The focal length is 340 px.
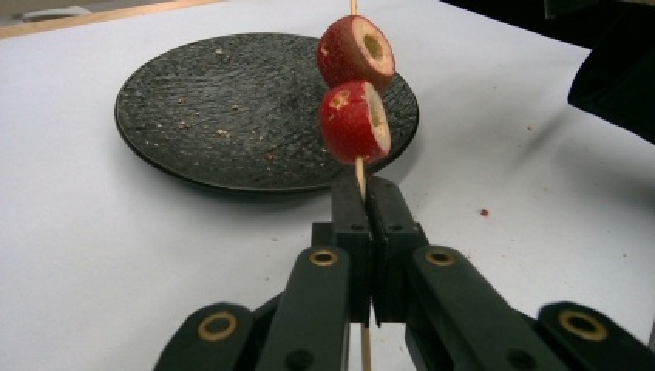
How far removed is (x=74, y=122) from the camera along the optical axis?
0.235m

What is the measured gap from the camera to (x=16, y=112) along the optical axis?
9.34 inches

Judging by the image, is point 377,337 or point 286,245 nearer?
point 377,337

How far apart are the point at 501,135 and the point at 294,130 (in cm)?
16.7

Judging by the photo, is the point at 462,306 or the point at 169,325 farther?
the point at 169,325

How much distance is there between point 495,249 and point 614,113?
112 millimetres

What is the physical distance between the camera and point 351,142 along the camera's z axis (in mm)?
114

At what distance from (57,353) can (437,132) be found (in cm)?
25.8

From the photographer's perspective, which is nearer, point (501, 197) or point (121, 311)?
point (121, 311)

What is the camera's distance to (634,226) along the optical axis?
8.15 inches

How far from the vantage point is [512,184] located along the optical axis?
22.6cm

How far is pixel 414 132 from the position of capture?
221mm

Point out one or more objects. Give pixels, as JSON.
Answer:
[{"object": "thin wooden skewer", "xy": [359, 170]}]

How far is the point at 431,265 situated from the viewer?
0.068 m

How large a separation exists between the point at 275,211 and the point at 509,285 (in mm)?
130

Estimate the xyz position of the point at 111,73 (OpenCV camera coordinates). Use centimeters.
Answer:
(-18.5, -9.6, 28.5)

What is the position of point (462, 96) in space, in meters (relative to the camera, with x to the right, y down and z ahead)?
(0.125, -0.083, 0.310)

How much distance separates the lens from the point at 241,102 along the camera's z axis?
0.826ft
